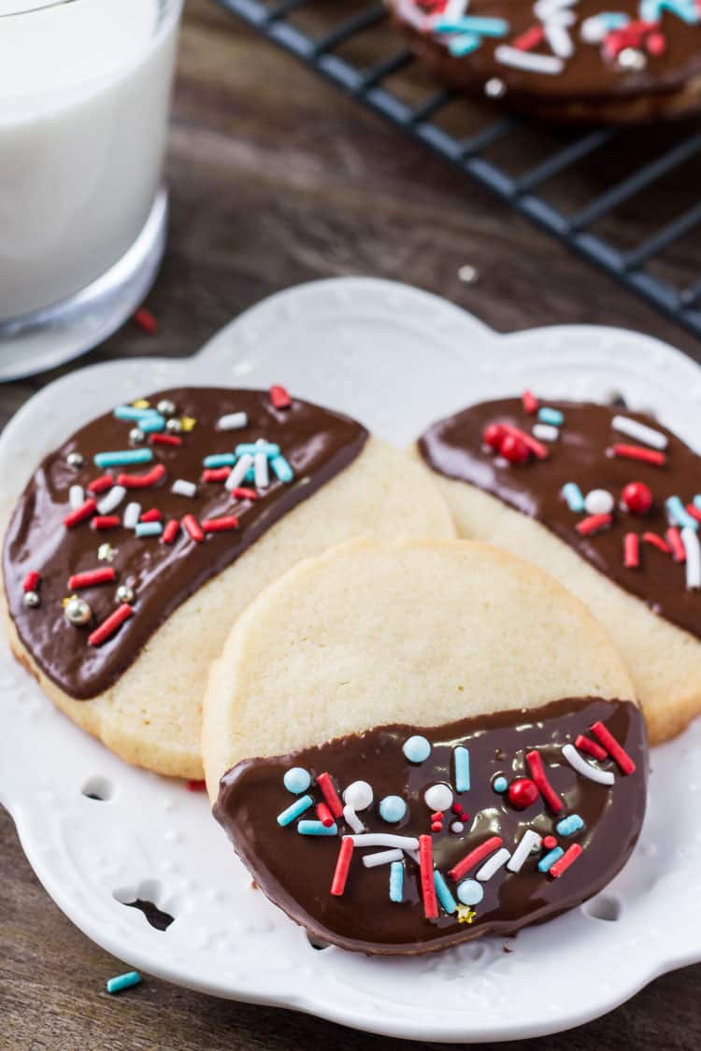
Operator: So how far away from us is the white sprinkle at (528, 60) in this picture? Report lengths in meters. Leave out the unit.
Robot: 0.375
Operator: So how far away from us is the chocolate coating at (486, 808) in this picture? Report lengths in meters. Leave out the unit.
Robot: 0.274
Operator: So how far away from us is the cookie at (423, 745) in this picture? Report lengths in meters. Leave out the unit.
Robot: 0.274
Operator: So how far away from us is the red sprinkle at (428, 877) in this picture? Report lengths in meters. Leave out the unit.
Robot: 0.267
